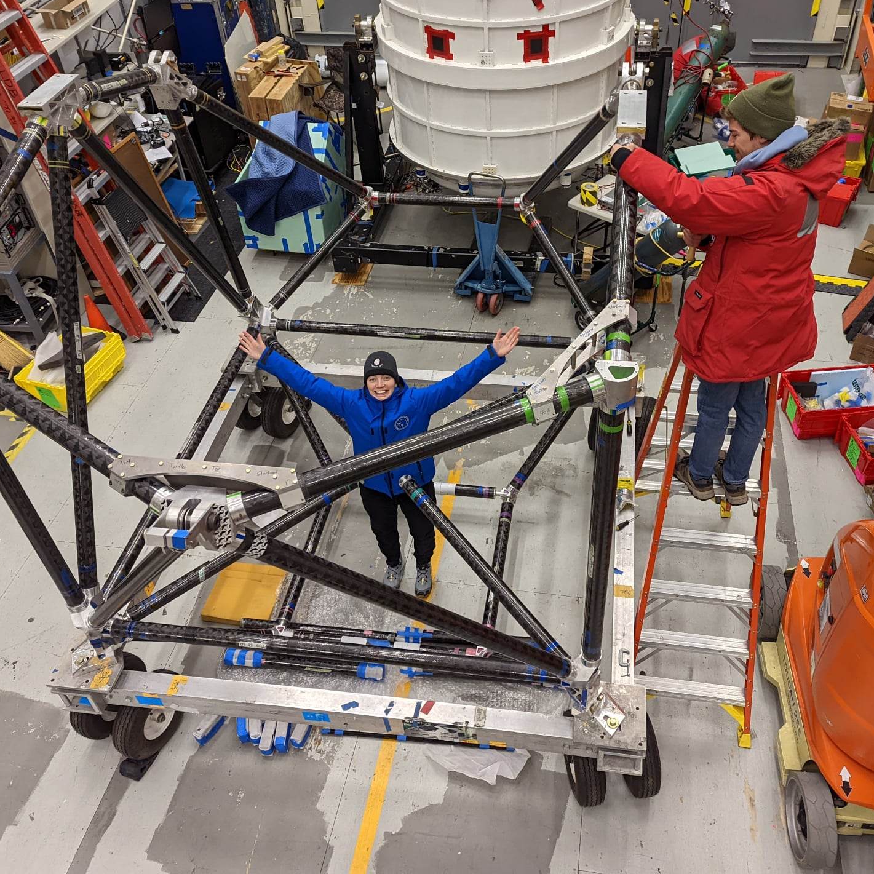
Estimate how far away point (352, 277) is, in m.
7.656
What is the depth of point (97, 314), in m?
6.789
